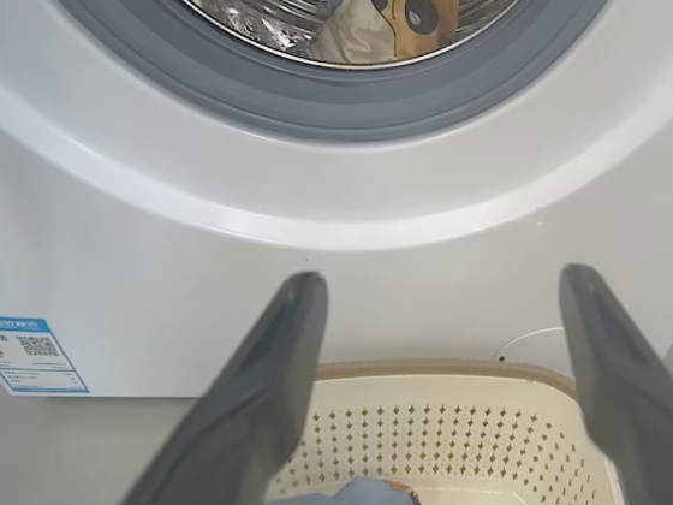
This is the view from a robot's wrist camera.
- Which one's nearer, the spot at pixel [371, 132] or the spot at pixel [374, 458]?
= spot at pixel [371, 132]
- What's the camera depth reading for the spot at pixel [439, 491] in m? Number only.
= 0.494
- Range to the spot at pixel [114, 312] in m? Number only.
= 0.458
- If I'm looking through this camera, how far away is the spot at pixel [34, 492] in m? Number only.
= 0.523
